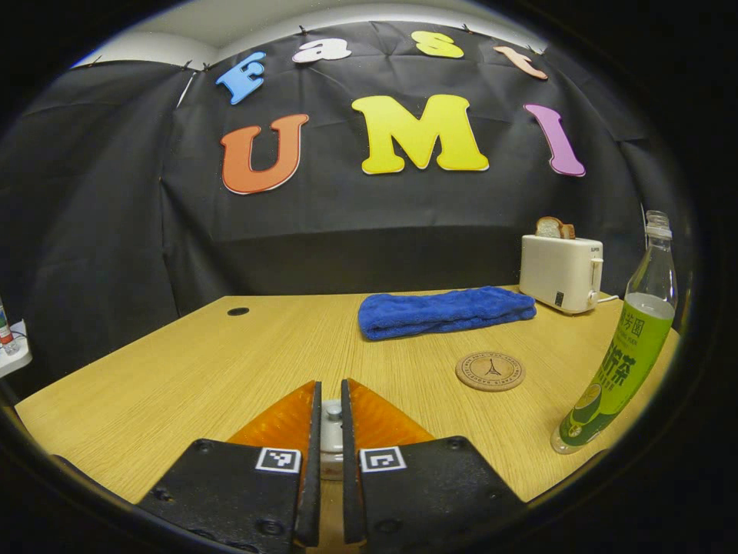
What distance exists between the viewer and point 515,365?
0.244 metres

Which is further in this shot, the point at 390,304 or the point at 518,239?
the point at 518,239

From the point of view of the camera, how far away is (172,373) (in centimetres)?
23.2

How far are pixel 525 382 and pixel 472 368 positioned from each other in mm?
73

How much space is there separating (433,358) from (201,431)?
0.286 meters

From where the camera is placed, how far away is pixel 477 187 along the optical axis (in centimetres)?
55.0

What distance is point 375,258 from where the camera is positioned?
24.38 inches

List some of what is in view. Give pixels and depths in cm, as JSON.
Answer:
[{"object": "table", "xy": [207, 368], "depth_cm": 26.1}, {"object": "teapot lid", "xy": [331, 413], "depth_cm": 11.3}]

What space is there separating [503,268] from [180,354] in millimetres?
744

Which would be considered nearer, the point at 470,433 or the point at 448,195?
the point at 470,433

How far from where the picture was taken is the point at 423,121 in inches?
21.13

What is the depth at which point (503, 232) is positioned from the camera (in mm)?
562

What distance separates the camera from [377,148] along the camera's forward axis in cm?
57.0

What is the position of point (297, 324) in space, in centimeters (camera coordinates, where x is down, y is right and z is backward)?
(10.3, -13.4, -44.7)

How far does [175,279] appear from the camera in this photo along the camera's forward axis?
0.659 meters

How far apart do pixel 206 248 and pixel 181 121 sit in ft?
2.130

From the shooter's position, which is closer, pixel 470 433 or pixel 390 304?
pixel 470 433

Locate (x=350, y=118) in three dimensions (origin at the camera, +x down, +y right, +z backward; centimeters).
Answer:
(-51.3, -3.1, -56.1)
